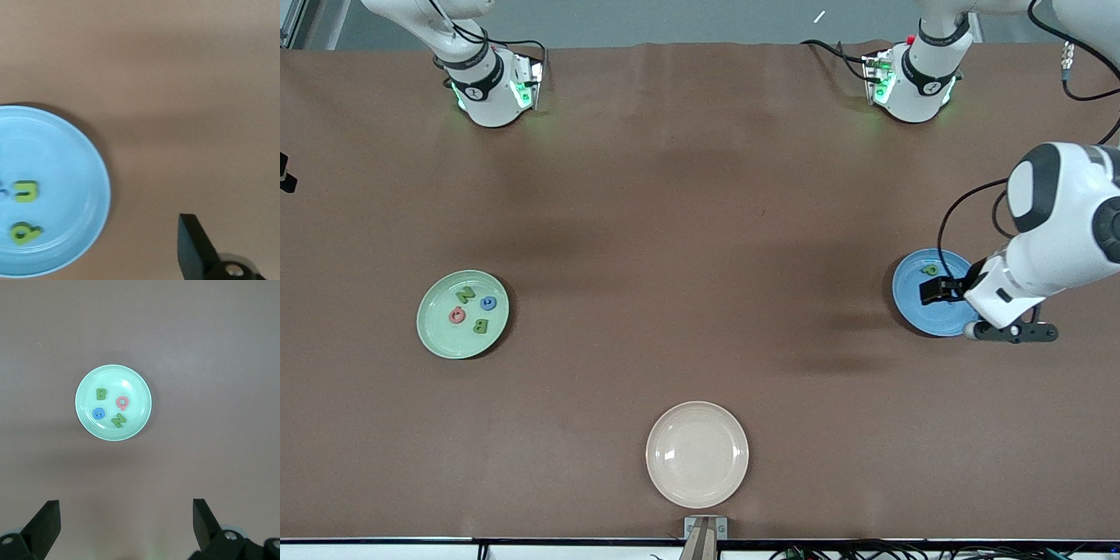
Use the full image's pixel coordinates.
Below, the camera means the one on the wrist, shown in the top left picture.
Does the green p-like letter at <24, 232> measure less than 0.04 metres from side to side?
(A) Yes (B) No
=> A
